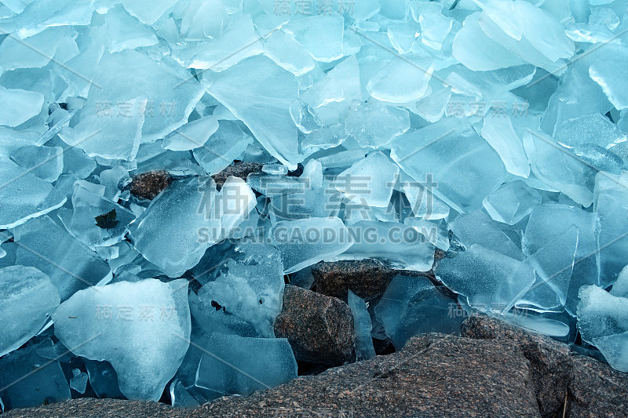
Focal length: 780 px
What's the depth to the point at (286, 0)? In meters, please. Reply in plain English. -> The point at (286, 0) lies at roughly 2.74 meters from the camera.
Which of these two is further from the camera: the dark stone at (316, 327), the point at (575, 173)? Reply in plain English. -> When the dark stone at (316, 327) and the point at (575, 173) are compared by camera distance, the farther is the point at (575, 173).
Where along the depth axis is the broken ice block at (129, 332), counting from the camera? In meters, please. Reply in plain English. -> The camera sees the broken ice block at (129, 332) at a depth of 2.15 meters.
